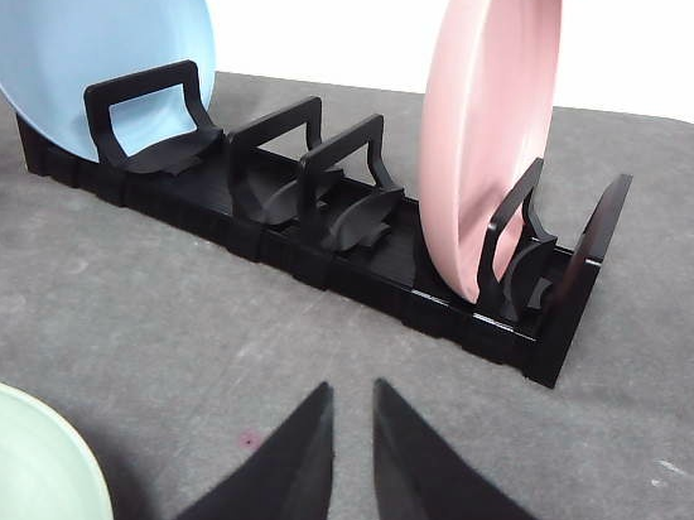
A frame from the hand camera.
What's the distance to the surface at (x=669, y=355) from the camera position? The surface at (x=669, y=355) appears at a camera distance of 32.8 centimeters.
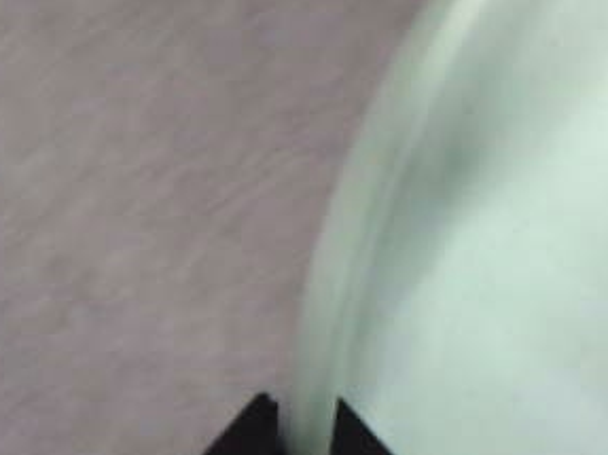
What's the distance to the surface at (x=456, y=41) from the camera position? The surface at (x=456, y=41) appears at a camera distance of 11.3 centimeters.
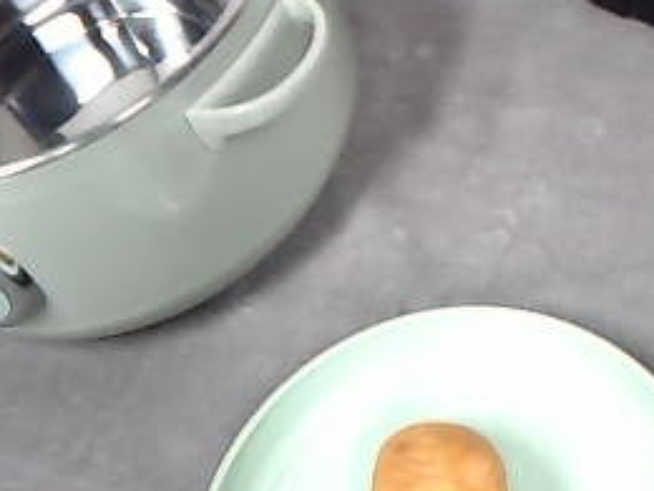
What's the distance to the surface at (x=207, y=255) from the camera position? The surface at (x=207, y=255) appears at a camera distance of 49.5 centimeters.
